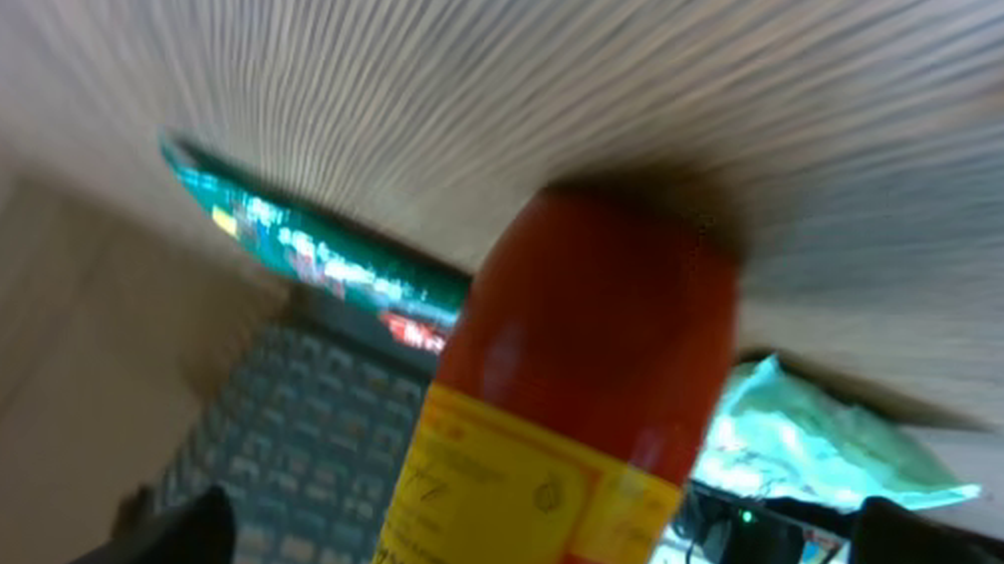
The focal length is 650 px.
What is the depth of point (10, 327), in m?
0.755
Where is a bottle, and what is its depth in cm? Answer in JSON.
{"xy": [590, 349], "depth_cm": 11.8}
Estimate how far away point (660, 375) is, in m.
0.119
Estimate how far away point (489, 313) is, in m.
0.127
